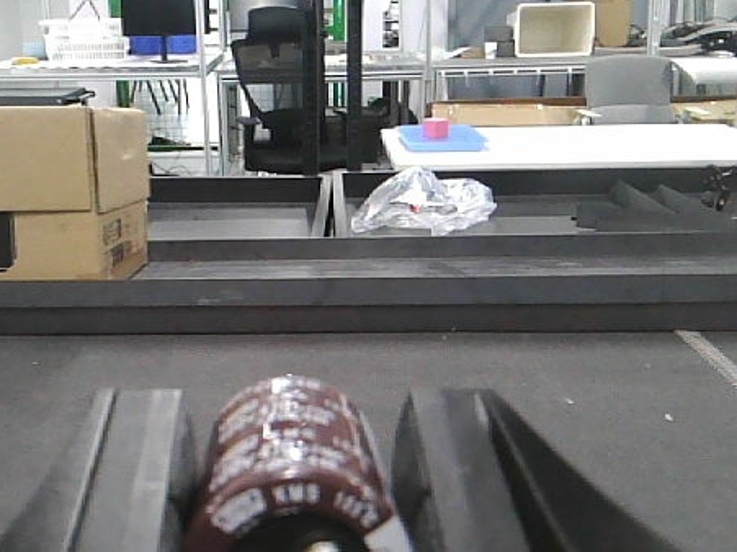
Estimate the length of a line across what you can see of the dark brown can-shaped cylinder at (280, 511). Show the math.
Actual span ≈ 2.4 cm
Edge pixels: (195, 511), (396, 511)
Apparent span = 396 - 195 = 201 px
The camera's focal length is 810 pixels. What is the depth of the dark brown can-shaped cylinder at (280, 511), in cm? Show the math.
Distance = focal length · actual span / apparent span = 810 · 2.4 / 201 = 9.7 cm
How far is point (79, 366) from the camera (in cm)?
93.4
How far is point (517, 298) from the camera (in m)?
0.96
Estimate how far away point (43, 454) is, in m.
0.77
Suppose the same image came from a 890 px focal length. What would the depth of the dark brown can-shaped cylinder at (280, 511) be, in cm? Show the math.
Distance = focal length · actual span / apparent span = 890 · 2.4 / 201 = 10.6 cm
